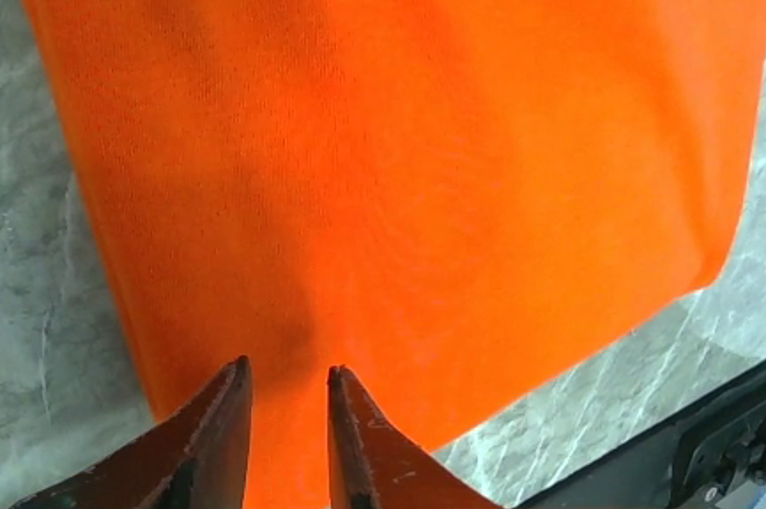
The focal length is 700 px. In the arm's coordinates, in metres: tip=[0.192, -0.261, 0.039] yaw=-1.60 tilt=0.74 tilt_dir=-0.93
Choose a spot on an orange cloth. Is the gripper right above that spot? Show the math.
Orange cloth: pixel (411, 126)
Where the gripper would land: (236, 337)
Offset right in the image: about 0.050 m
Offset up in the image: about 0.044 m
Image right, in the arm's axes = (cos(yaw), sin(yaw)) = (cos(-1.60), sin(-1.60)) = (-0.029, -1.000)
Image up, in the arm's axes = (-sin(yaw), cos(yaw)) = (1.000, -0.029)
Move = offset right * image right + offset up * image up = 0.050 * (-0.029, -1.000) + 0.044 * (1.000, -0.029) = (0.043, -0.051) m
New position = tip + move = (0.192, -0.261) + (0.043, -0.051) = (0.235, -0.312) m
Distance to move = sqrt(0.043^2 + (-0.051)^2) = 0.067 m
Lined up (within 0.02 m)? 0.067 >= 0.02, so no
